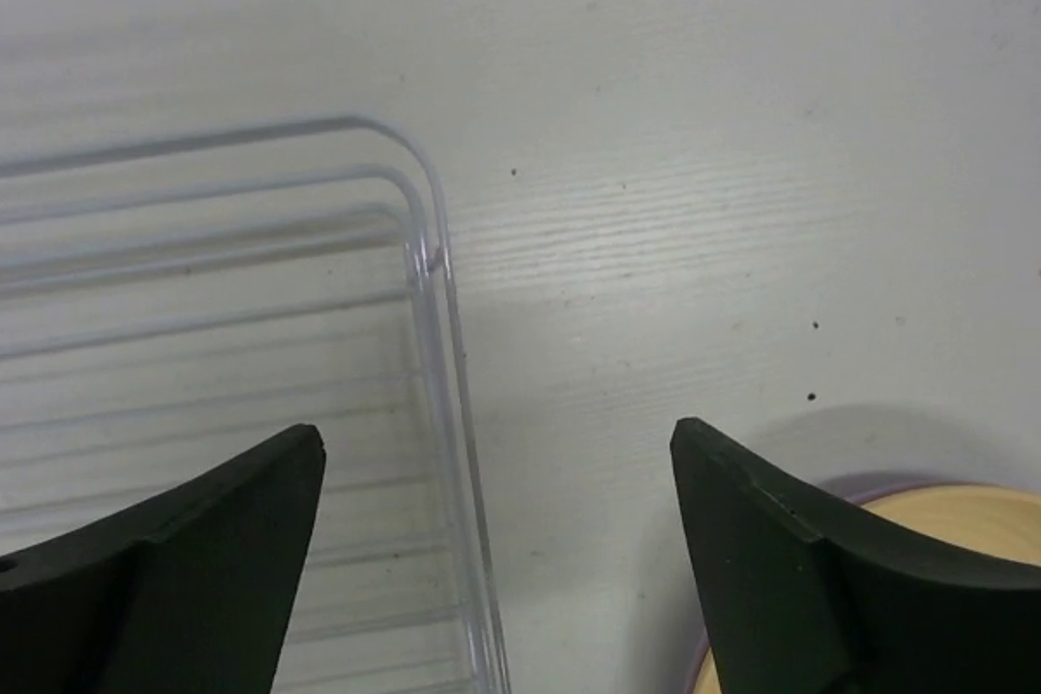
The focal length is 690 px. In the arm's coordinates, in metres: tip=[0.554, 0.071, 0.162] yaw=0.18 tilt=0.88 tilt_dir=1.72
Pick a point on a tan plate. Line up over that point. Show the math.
Tan plate: pixel (1012, 524)
Where the gripper would land: (494, 395)
Error right in the image ≈ 0.206 m
Error up in the image ≈ -0.053 m
Image right, in the arm's axes = (cos(yaw), sin(yaw)) = (cos(0.18), sin(0.18)) = (0.984, 0.179)
Image up, in the arm's axes = (-sin(yaw), cos(yaw)) = (-0.179, 0.984)
Move = error right * image right + error up * image up = 0.206 * (0.984, 0.179) + (-0.053) * (-0.179, 0.984) = (0.212, -0.015) m
New position = tip + move = (0.554, 0.071) + (0.212, -0.015) = (0.766, 0.056) m
Length of the move = sqrt(0.212^2 + (-0.015)^2) = 0.213 m
Lined up before the move (within 0.02 m)? 0.213 >= 0.02, so no
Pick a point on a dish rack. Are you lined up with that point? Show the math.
Dish rack: pixel (163, 311)
Where the gripper would land: (494, 395)
Error right in the image ≈ -0.129 m
Error up in the image ≈ 0.035 m
Image right, in the arm's axes = (cos(yaw), sin(yaw)) = (cos(0.18), sin(0.18)) = (0.984, 0.179)
Image up, in the arm's axes = (-sin(yaw), cos(yaw)) = (-0.179, 0.984)
Move = error right * image right + error up * image up = -0.129 * (0.984, 0.179) + 0.035 * (-0.179, 0.984) = (-0.133, 0.011) m
New position = tip + move = (0.554, 0.071) + (-0.133, 0.011) = (0.421, 0.082) m
Length of the move = sqrt((-0.133)^2 + 0.011^2) = 0.133 m
Lined up (within 0.02 m)? 0.133 >= 0.02, so no
